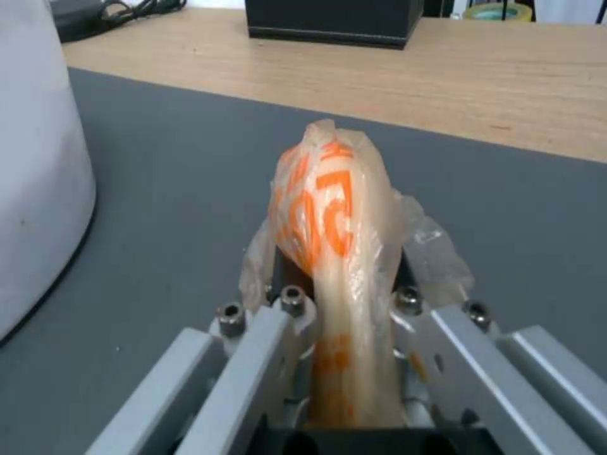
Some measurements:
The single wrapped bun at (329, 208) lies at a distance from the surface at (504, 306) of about 8.1 cm.
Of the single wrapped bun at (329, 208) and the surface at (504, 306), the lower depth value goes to the single wrapped bun at (329, 208).
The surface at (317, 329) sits 9.1 cm from the camera.
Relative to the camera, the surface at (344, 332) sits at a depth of 9.2 cm.
